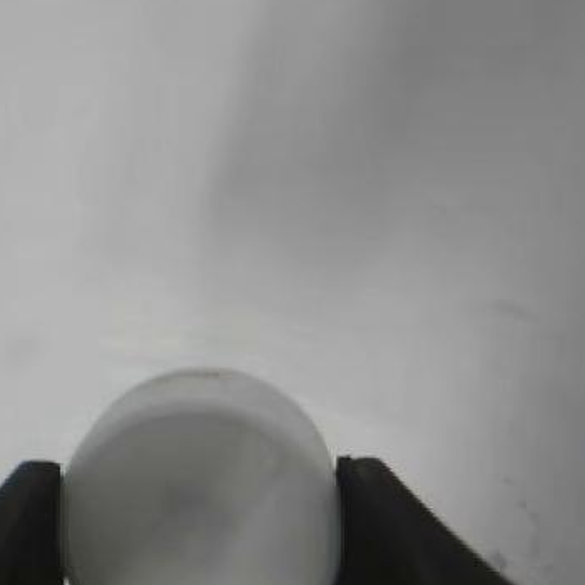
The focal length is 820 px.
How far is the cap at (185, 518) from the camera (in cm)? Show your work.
True span: about 3.6 cm
Edge pixels: (61, 518), (338, 518)
Span in pixels = 338 - 61 = 277 px
Depth = focal length * true span / span in pixels = 820 * 3.6 / 277 = 10.7 cm
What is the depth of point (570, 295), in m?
0.180
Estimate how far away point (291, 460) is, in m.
0.102
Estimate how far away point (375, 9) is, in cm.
17.4
